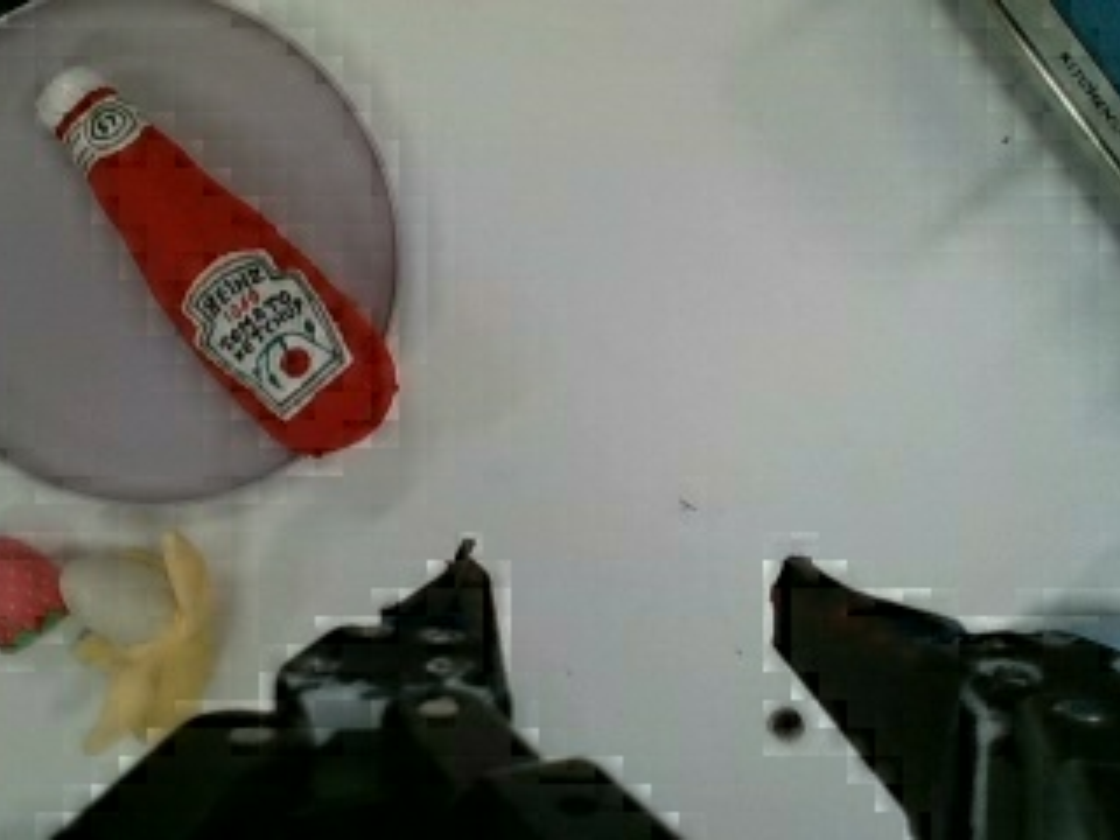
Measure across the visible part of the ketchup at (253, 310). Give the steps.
Physical span ≈ 22.1 cm
Edges: (44, 102), (371, 428)
Span in pixels = √((371 − 44)² + (428 − 102)²) = 462 px
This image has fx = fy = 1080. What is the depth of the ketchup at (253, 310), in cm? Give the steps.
Distance = focal length × physical span / span in pixels = 1080 × 22.1 / 462 = 51.7 cm
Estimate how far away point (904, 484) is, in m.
0.545
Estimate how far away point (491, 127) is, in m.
0.558
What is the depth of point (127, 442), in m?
0.538
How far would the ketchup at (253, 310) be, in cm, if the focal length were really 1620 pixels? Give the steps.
Distance = focal length × physical span / span in pixels = 1620 × 22.1 / 462 = 77.5 cm
